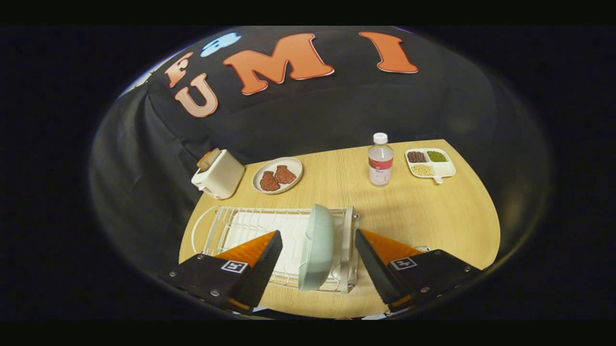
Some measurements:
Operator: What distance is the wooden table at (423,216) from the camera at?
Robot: 0.315 m
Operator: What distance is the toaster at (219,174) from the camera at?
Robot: 0.524 m
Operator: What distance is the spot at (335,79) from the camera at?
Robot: 0.383 m
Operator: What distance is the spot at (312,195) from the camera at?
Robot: 0.485 m
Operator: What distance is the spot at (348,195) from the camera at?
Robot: 0.442 m
